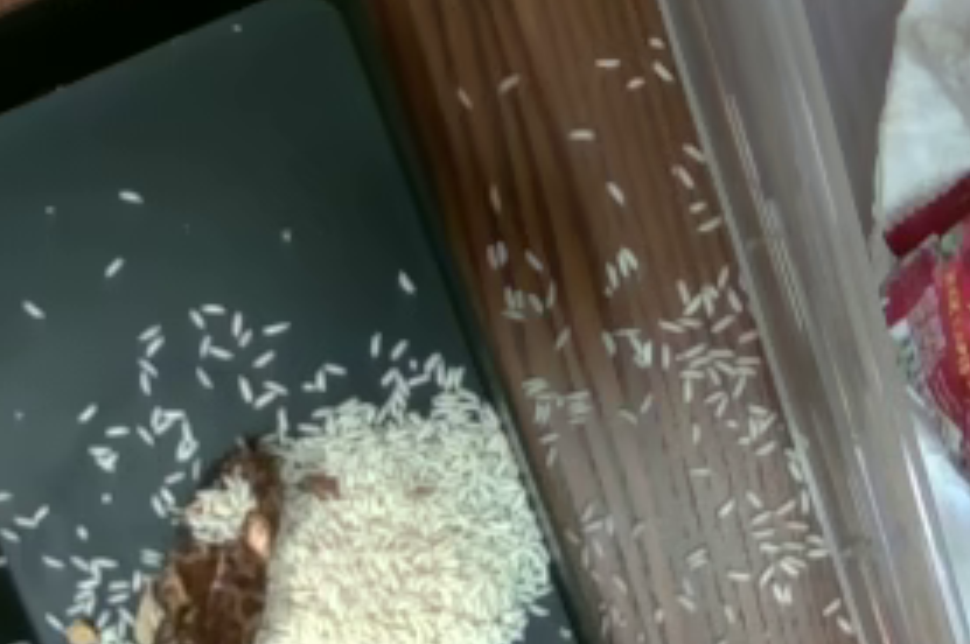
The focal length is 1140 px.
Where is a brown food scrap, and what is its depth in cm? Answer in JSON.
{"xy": [208, 593], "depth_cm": 29.4}
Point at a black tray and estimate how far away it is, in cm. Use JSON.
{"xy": [176, 85], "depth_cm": 29.6}
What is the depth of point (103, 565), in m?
0.321
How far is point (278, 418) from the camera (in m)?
0.308
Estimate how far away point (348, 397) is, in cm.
30.5
